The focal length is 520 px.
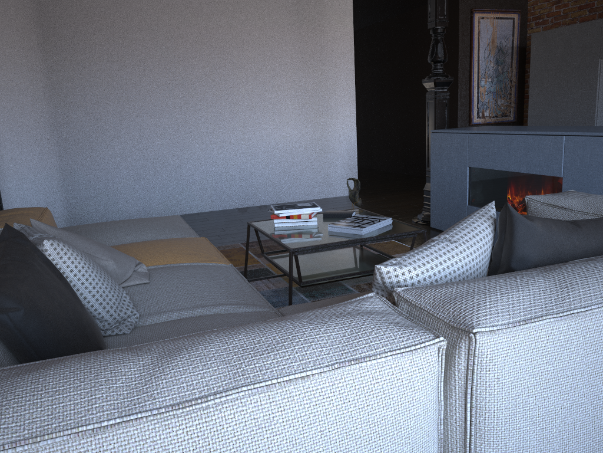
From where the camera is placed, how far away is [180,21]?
5485 mm

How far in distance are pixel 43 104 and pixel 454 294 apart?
521cm

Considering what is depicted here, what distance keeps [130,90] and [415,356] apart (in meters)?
5.23

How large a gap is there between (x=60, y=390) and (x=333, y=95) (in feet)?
19.2

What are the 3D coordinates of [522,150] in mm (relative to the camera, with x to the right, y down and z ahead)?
(1453, -524, 3432)

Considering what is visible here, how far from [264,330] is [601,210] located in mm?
1506

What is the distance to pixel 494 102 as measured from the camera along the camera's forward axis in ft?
23.1

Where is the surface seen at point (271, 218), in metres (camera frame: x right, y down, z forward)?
(-0.17, -0.06, 2.98)

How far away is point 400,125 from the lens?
829 centimetres

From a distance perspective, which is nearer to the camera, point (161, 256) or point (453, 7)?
point (161, 256)

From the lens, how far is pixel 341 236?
2674mm

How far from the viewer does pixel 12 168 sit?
5.17 meters

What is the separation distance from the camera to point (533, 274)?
1.14 meters

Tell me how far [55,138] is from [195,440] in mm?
5231

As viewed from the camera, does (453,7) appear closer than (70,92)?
No

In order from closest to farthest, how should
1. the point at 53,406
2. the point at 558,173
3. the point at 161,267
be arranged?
1. the point at 53,406
2. the point at 161,267
3. the point at 558,173

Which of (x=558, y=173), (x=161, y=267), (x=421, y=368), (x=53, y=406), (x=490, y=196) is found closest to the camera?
(x=53, y=406)

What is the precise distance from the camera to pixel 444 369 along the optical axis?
0.96 meters

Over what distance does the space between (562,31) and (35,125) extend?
18.5 feet

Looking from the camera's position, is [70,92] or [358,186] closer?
[358,186]

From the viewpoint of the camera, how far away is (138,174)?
5612 millimetres

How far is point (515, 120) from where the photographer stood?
722 centimetres

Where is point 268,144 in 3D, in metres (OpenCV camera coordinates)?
(-0.38, -0.99, 6.07)
